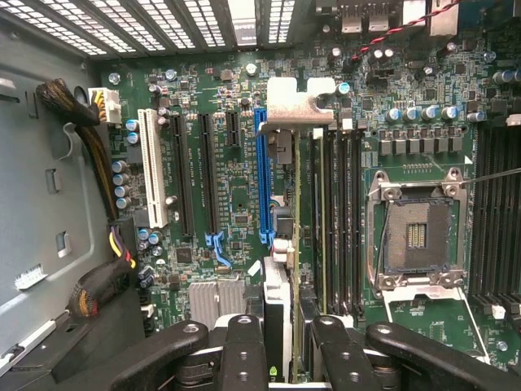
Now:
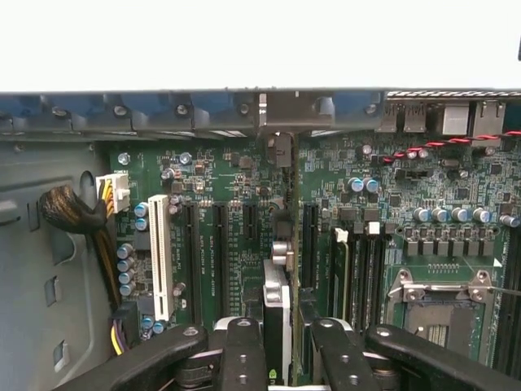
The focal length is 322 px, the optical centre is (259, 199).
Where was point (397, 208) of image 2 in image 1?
[370, 112]
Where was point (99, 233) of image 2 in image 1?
[94, 143]
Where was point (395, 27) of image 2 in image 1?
out of view
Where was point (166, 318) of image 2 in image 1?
[160, 226]
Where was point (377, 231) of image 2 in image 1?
[350, 127]
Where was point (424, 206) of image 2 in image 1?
[395, 107]
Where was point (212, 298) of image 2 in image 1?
[202, 209]
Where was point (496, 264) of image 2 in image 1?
[467, 161]
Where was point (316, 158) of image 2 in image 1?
[291, 68]
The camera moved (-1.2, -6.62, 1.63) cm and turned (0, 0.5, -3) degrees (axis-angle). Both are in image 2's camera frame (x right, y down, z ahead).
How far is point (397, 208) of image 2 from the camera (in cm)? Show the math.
Same point in image 1: (370, 112)
Lens distortion: small
Corrected for the turn = (370, 112) rotated by (0, -0.5, 3) degrees = (371, 118)
Parallax in y = 118 - 208 = -90 px
Pixels from centre = 118 - 199 = -81 px
Depth = (focal length * move down - pixels from centre * move ahead) / parallax = (322 * (-6.62) - (-81) * 1.63) / (-90) = (-2131.64 - (-132.03)) / (-90) = -1999.61 / (-90) = 22.2 cm
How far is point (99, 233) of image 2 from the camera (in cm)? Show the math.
Same point in image 1: (94, 143)
Lens distortion: small
Corrected for the turn = (94, 143) rotated by (0, -0.5, 3) degrees = (94, 134)
Parallax in y = 134 - 233 = -99 px
Pixels from centre = 134 - 199 = -65 px
Depth = (focal length * move down - pixels from centre * move ahead) / parallax = (322 * (-6.62) - (-65) * 1.63) / (-99) = (-2131.64 - (-105.95)) / (-99) = -2025.69 / (-99) = 20.5 cm
